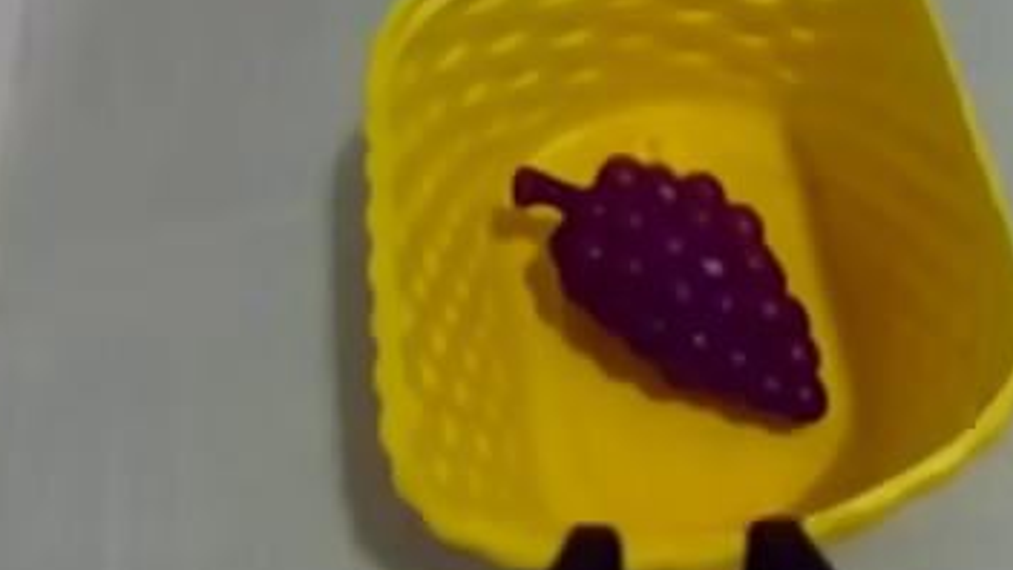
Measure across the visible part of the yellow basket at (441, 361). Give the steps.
Real size ≈ 19.4 cm
Edge pixels: (373, 327), (984, 152)
Size in pixels = √((984 - 373)² + (327 - 152)²) = 636 px
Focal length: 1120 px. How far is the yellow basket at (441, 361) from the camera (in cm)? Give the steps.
Depth = focal length × real size / size in pixels = 1120 × 19.4 / 636 = 34.2 cm
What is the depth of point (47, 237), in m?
0.49
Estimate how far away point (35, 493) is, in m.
0.44
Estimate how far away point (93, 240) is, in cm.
48.4
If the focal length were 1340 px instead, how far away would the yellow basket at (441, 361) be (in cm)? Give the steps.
Depth = focal length × real size / size in pixels = 1340 × 19.4 / 636 = 40.9 cm
